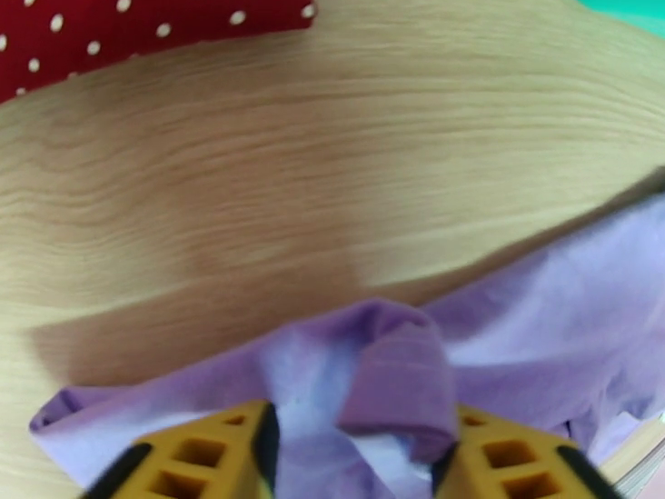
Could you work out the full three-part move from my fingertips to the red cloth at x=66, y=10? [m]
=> Travel 0.064 meters to the left, 0.103 meters up and 0.010 meters forward.
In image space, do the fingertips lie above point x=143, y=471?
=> Yes.
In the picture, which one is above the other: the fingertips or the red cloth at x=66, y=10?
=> In the picture, the red cloth at x=66, y=10 is above the fingertips.
